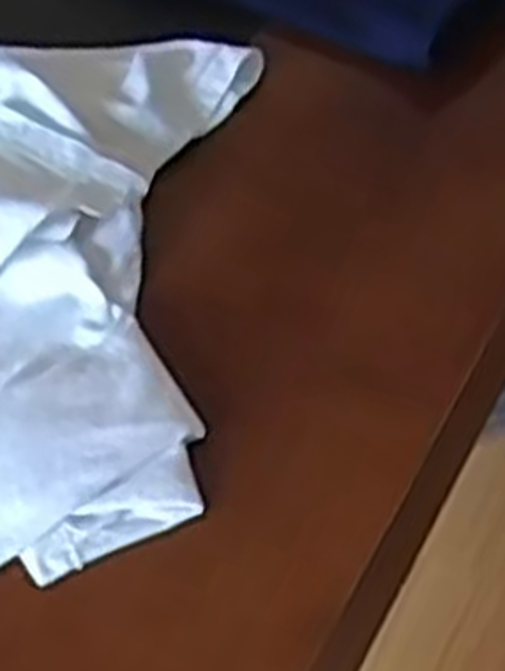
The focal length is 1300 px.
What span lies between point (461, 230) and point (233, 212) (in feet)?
0.34

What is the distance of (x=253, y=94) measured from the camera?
2.095 ft

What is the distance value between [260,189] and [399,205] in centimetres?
6.6

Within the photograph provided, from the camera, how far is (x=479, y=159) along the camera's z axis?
1.975 ft

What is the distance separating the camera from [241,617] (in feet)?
1.44

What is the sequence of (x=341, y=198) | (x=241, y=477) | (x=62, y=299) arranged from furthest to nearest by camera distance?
1. (x=341, y=198)
2. (x=62, y=299)
3. (x=241, y=477)

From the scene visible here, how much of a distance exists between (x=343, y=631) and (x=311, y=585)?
0.061ft

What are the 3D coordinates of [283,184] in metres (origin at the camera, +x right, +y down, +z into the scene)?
(0.015, -0.071, 0.602)

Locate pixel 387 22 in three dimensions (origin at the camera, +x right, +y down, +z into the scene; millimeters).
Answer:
(68, -158, 644)

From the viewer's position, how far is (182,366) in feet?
1.66

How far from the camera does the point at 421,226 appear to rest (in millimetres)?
574

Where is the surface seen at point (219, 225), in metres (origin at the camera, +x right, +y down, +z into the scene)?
(-0.014, -0.049, 0.576)

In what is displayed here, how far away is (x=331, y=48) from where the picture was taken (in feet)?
2.18

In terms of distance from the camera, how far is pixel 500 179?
1.945 ft

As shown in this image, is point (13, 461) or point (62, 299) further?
point (62, 299)

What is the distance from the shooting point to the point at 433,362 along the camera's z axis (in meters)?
0.52

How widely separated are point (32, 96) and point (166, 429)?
190mm

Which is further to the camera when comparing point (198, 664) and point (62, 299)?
point (62, 299)

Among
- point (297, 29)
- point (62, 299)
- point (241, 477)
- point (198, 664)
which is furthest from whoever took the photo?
point (297, 29)

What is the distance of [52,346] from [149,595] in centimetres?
11.6

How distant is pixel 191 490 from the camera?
46.2 cm

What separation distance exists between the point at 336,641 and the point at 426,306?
161 mm

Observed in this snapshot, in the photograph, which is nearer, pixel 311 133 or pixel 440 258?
pixel 440 258
